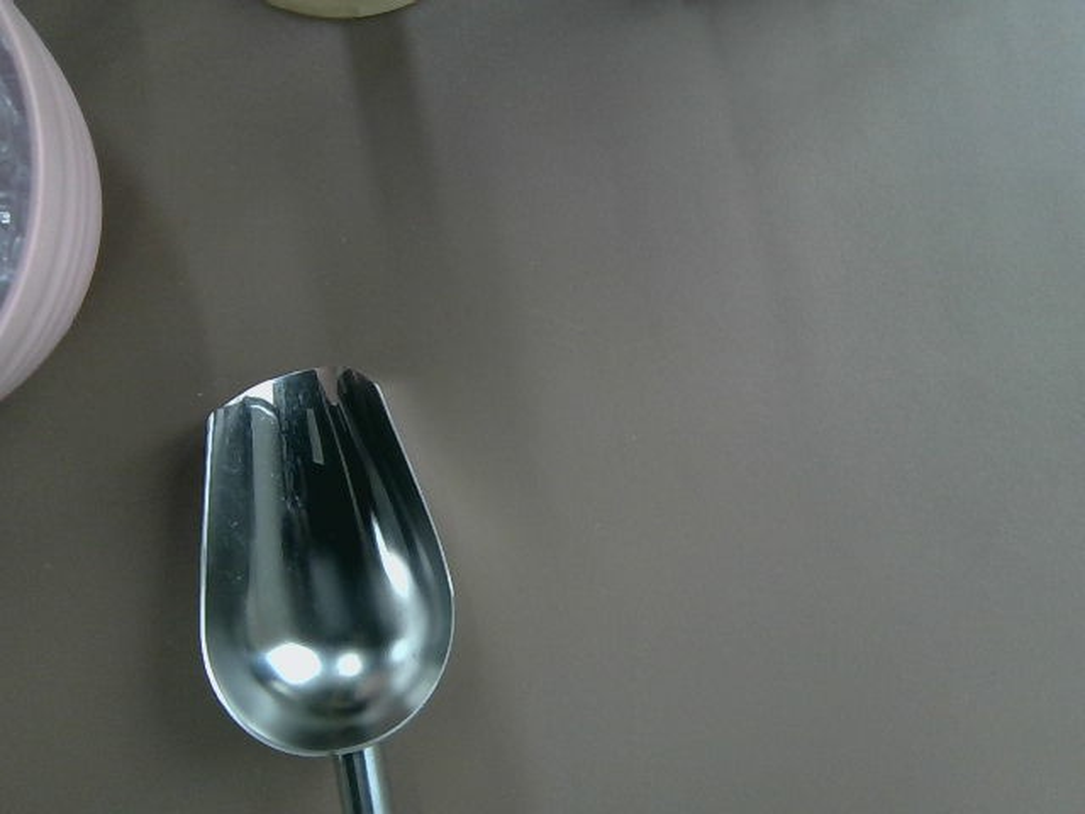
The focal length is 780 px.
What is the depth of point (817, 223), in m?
0.331
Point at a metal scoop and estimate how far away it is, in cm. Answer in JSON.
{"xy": [321, 560], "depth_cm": 31.5}
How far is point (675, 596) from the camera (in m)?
0.336
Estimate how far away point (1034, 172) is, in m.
0.330
